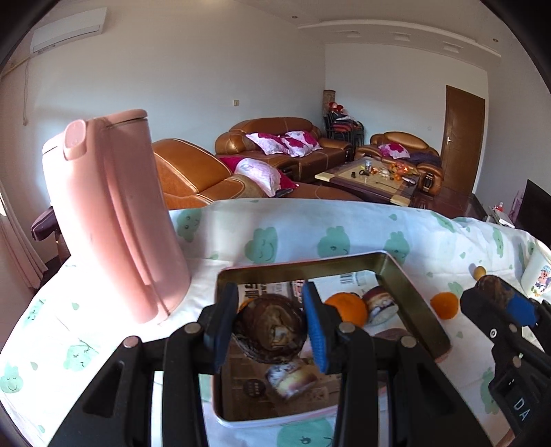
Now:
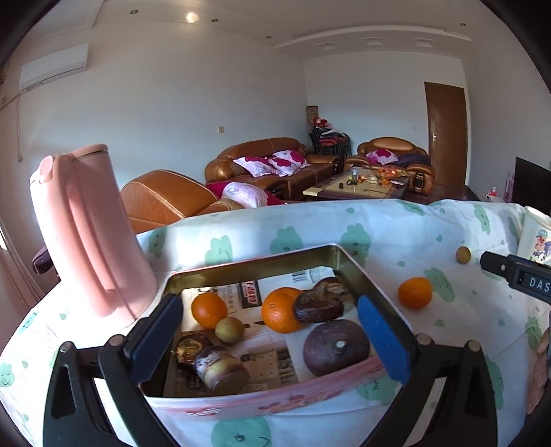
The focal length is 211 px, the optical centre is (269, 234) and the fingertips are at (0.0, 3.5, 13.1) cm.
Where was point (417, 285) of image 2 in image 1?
[448, 298]
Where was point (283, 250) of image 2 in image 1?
[330, 248]
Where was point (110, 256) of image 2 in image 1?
[148, 245]
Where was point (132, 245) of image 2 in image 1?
[168, 229]
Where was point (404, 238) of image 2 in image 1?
[436, 251]
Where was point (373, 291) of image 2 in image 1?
[420, 304]
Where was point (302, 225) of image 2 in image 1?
[351, 226]
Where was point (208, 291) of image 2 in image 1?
[257, 287]
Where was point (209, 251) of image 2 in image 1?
[251, 241]
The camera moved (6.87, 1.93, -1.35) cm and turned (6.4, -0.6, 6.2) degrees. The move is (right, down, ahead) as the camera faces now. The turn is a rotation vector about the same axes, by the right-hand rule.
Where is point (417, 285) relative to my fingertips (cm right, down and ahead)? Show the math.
Match in image 1: (448, 298)
Lens distortion: too large to triangulate
Estimated depth: about 17.8 cm
Right of the camera: about 15.7 cm
Down from the camera: about 5.3 cm
Offset = (right, down, depth) - fingertips = (15.7, 5.3, 17.8) - (0.0, 3.5, 13.1) = (15.7, 1.8, 4.7) cm
Between the fingers? no
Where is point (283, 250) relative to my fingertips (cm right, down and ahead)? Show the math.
Match in image 1: (330, 248)
Lens distortion: small
Corrected for the turn = (330, 248) rotated by (-6.4, 0.6, -6.2) degrees = (336, 265)
Disparity in x = 336 - 283 = 53 px
Pixels from centre = 336 - 269 = 67 px
Depth = (focal length * move right - pixels from centre * move ahead) / disparity = (211 * 6.87 - 67 * (-1.35)) / 53 = (1449.57 - (-90.45)) / 53 = 1540.02 / 53 = 29.1 cm
Right of the camera = (x - centre x) * depth / focal length = (283 - 269) * 29.1 / 211 = 1.9 cm
Down from the camera = (y - centre y) * depth / focal length = (250 - 234) * 29.1 / 211 = 2.2 cm
Offset = (right, down, depth) - fingertips = (1.9, 2.2, 29.1) - (0.0, 3.5, 13.1) = (1.9, -1.3, 16.0) cm
Between the fingers? no
